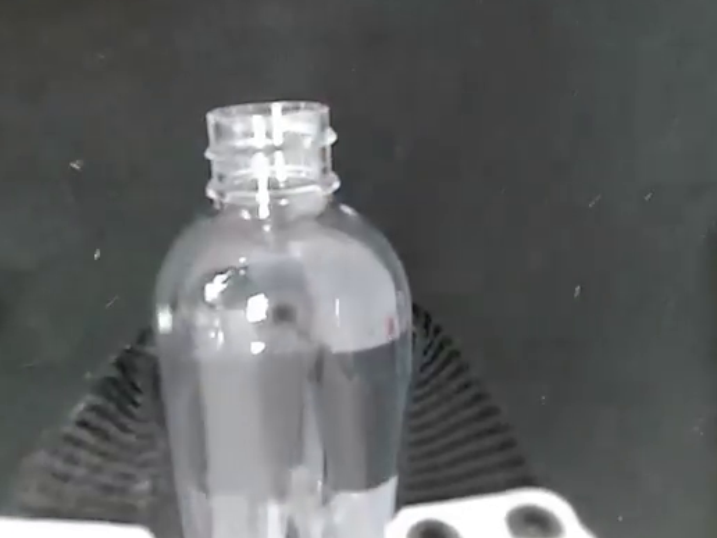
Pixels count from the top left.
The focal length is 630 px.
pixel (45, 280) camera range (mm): 142
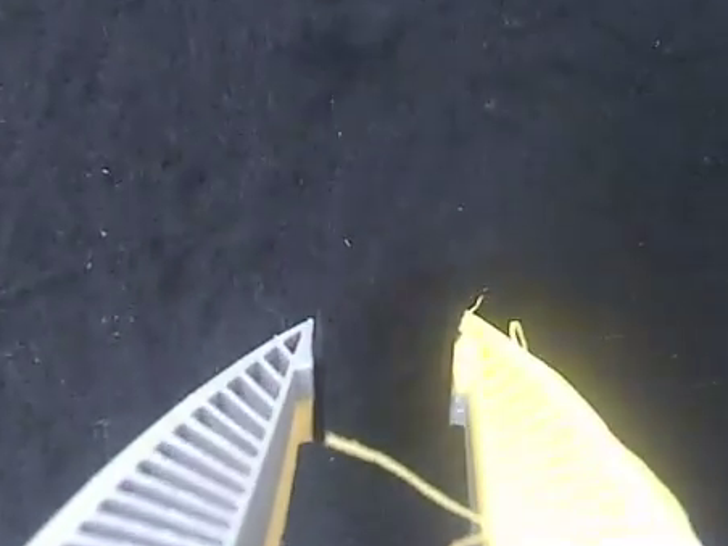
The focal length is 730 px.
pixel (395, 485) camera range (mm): 161
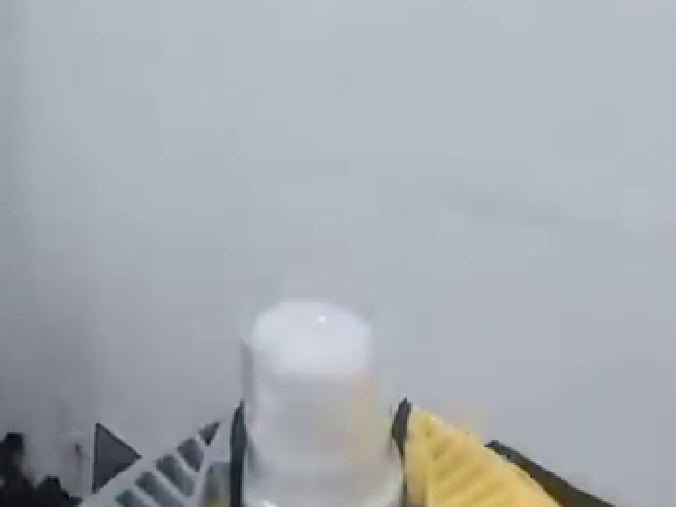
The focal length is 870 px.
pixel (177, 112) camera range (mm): 1152
